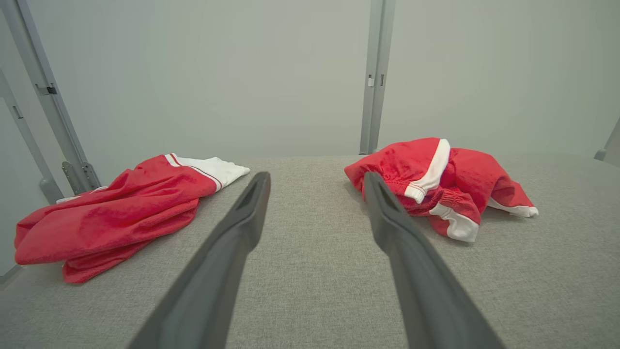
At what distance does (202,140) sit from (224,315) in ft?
2.741

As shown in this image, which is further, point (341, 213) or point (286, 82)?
point (286, 82)

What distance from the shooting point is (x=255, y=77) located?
0.735 metres

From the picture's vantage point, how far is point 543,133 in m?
0.869

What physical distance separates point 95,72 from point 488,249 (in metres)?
1.042

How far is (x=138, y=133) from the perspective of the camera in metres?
0.790

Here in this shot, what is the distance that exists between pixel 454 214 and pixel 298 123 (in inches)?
24.04

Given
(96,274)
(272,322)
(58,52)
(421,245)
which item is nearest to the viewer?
(421,245)

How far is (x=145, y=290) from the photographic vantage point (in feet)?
0.766

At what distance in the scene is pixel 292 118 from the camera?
796 millimetres

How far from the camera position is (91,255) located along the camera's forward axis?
0.793ft

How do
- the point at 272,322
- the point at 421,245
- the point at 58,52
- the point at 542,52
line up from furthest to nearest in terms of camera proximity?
the point at 542,52 > the point at 58,52 > the point at 272,322 > the point at 421,245

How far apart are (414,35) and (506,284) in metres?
0.721

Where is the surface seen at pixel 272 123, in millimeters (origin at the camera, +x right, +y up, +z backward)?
(-128, 147, -800)

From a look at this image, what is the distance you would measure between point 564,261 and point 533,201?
0.123 meters

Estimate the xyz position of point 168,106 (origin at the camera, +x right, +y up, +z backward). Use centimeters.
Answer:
(-45.8, 19.8, -75.7)

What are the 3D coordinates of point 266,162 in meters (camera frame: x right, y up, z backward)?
(-0.091, 0.011, -0.488)

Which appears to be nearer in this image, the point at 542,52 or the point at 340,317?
the point at 340,317

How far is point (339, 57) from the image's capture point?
72.5 centimetres

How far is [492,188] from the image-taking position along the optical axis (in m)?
0.277

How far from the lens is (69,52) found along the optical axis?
669mm

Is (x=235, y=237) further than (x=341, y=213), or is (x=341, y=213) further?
(x=341, y=213)

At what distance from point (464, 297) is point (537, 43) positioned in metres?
1.066
